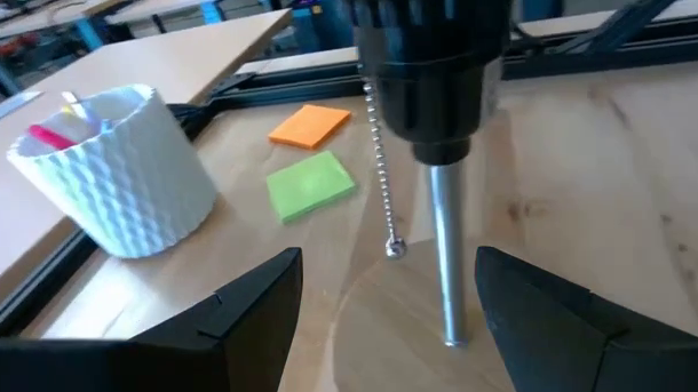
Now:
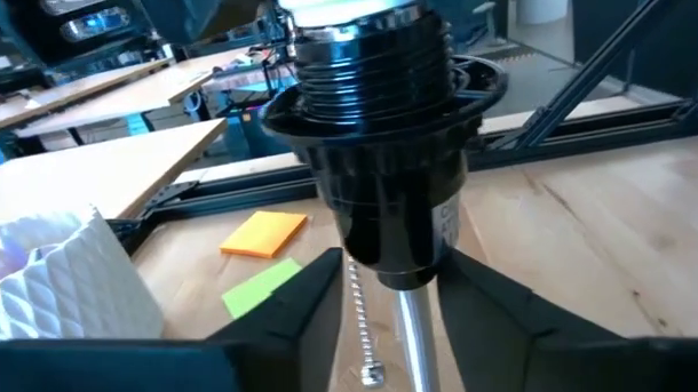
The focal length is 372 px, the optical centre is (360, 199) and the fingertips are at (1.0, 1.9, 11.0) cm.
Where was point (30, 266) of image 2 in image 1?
[102, 134]
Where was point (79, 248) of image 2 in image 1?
[140, 123]
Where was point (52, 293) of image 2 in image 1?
[107, 164]
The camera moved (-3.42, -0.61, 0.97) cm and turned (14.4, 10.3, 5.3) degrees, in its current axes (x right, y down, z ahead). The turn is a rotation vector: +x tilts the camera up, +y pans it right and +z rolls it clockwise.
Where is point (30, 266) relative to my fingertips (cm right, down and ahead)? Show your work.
In image 1: (102, 134)
Lens distortion: small
Corrected for the turn = (102, 134) rotated by (-14.4, -10.3, -5.3) degrees = (-12, 257)
Disparity in x = -12 − 30 = -42 px
Pixels from centre = -12 − 360 = -372 px
Depth = (focal length × move right − pixels from centre × move ahead) ÷ disparity = (372 × (-3.42) − (-372) × 0.97) ÷ (-42) = (-1272.24 − (-360.84)) ÷ (-42) = -911.4 ÷ (-42) = 21.7 cm
Right of the camera ≈ -19.5 cm
Down from the camera ≈ 4.0 cm
Offset = (right, down, depth) − fingertips = (-19.5, 4.0, 21.7) − (1.0, 1.9, 11.0) = (-20.5, 2.1, 10.7) cm
Between the fingers? no
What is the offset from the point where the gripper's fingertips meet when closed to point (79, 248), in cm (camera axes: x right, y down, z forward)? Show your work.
In image 1: (140, 123)
Lens distortion: small
Corrected for the turn = (140, 123) rotated by (-14.4, -10.3, -5.3) degrees = (39, 240)
Disparity in x = 39 − 79 = -40 px
Pixels from centre = 39 − 360 = -321 px
Depth = (focal length × move right − pixels from centre × move ahead) ÷ disparity = (372 × (-3.42) − (-321) × 0.97) ÷ (-40) = (-1272.24 − (-311.37)) ÷ (-40) = -960.87 ÷ (-40) = 24.0 cm
Right of the camera ≈ -18.4 cm
Down from the camera ≈ 3.2 cm
Offset = (right, down, depth) − fingertips = (-18.4, 3.2, 24.0) − (1.0, 1.9, 11.0) = (-19.4, 1.3, 13.0) cm
Between the fingers? no
